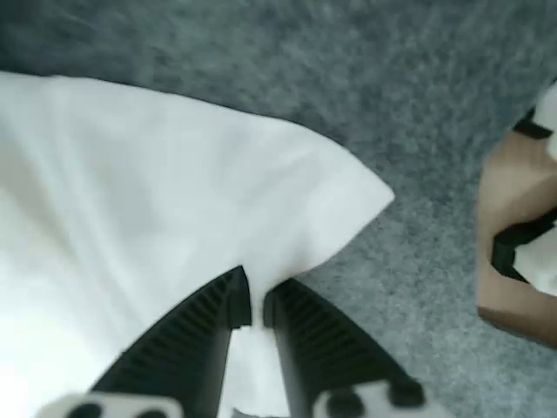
**Which of the point at <488, 364> or the point at <196, 372> is the shorter distance from the camera? Tell me briefly.**
the point at <196, 372>

**what is distance of the point at <406, 304> to the camera
Tell me briefly.**
Estimated at 15.5 centimetres.

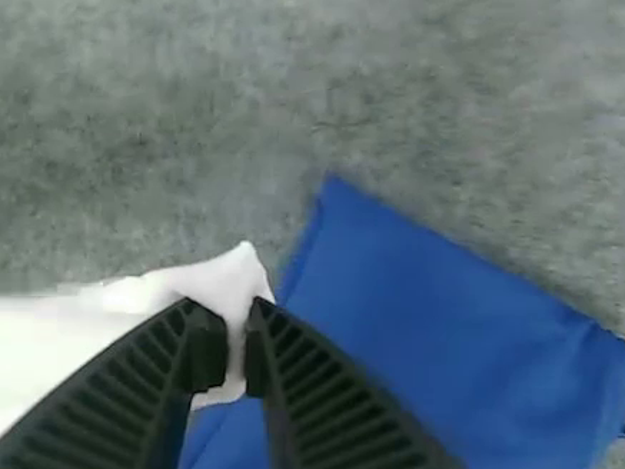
**Which of the point at <148, 351> or the point at <544, 59> is the shorter distance from the camera? Tell me briefly.**
the point at <148, 351>

**what is distance of the point at <15, 250> to the camera
Tell me briefly.**
Estimated at 25.1 centimetres.

